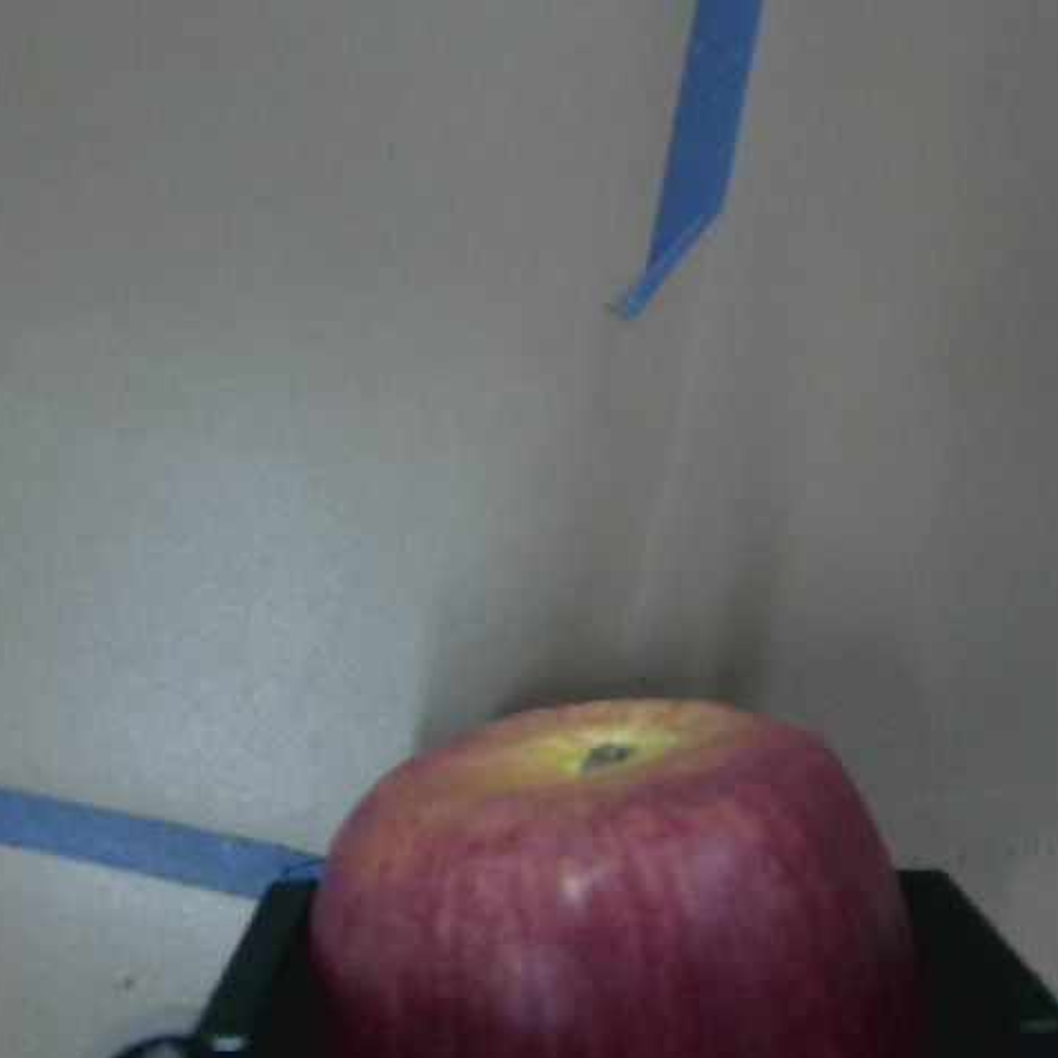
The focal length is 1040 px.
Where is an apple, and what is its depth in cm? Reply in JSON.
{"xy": [598, 885], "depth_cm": 11.4}
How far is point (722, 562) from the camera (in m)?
0.16
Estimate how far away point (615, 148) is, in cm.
16.1
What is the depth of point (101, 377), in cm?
17.1
